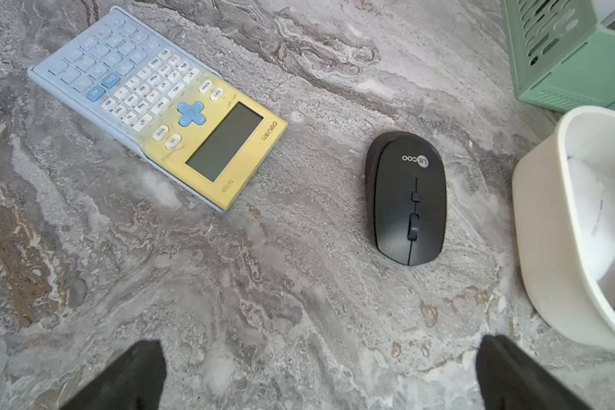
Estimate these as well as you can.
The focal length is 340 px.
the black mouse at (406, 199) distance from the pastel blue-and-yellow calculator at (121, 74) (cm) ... 21.5
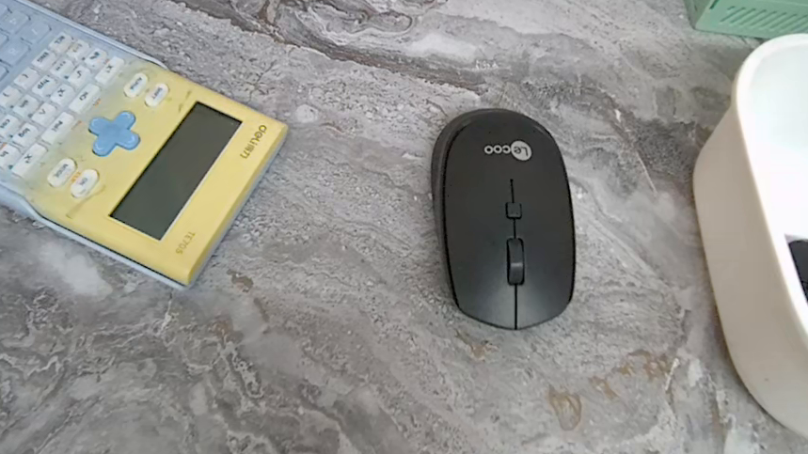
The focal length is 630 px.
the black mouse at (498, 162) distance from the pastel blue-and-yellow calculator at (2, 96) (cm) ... 20.4
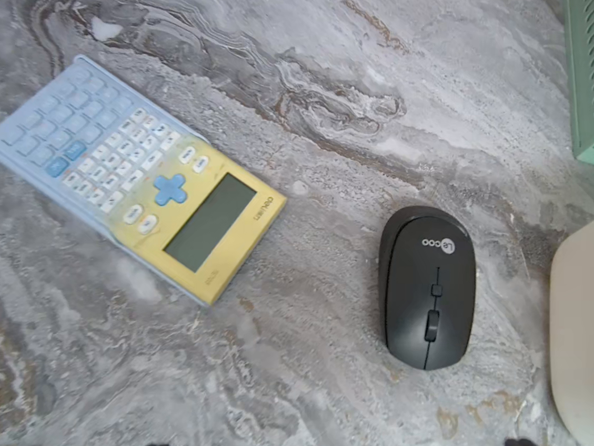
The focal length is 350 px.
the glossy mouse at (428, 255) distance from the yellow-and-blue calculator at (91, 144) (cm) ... 20.9
